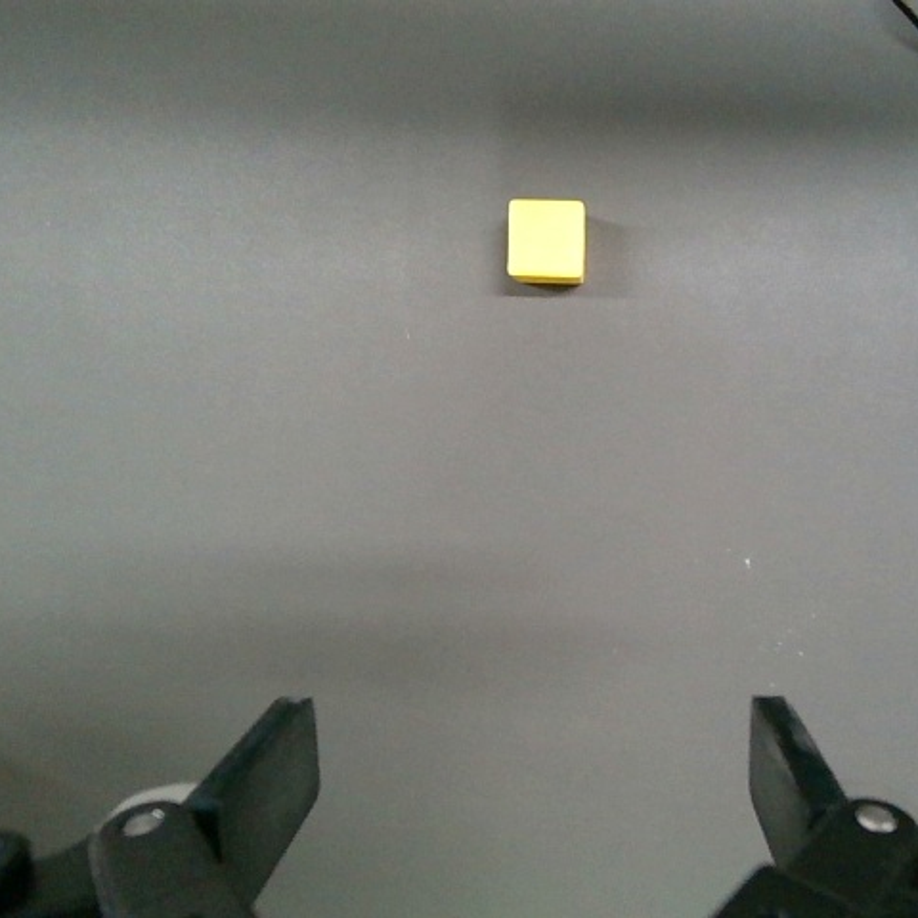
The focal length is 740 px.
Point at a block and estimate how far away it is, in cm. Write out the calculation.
Position in the image: (544, 243)
Opposite edges: (545, 285), (548, 199)
Span in the image = √((548 - 545)² + (285 - 199)²) = 86 px
Actual span ≈ 5.6 cm
Distance from the camera = focal length · actual span / span in the image = 740 · 5.6 / 86 = 48.2 cm
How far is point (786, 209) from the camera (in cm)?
52.6
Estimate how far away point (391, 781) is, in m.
0.606
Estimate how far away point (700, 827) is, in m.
0.599
